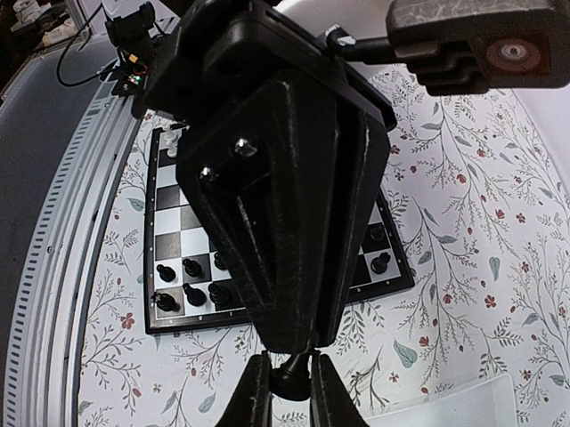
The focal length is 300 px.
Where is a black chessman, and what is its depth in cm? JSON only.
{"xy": [220, 295], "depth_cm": 27.8}
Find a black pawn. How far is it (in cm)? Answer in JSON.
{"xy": [194, 295], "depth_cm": 27.5}
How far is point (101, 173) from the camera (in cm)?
38.5
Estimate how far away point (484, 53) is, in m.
0.059
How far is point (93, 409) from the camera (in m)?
0.237
